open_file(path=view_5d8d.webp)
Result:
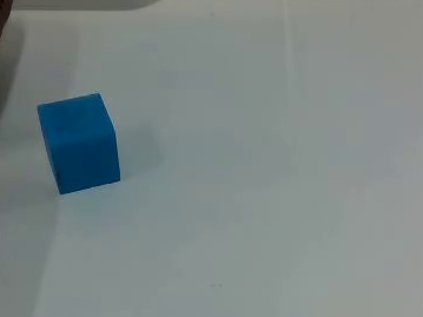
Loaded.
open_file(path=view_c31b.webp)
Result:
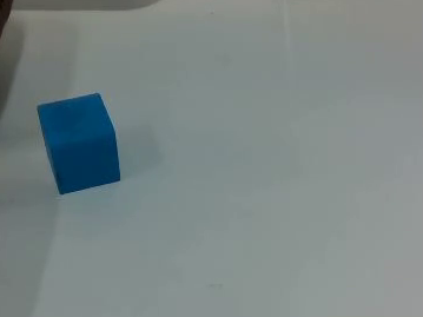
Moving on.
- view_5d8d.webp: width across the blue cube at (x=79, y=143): 5.1 cm.
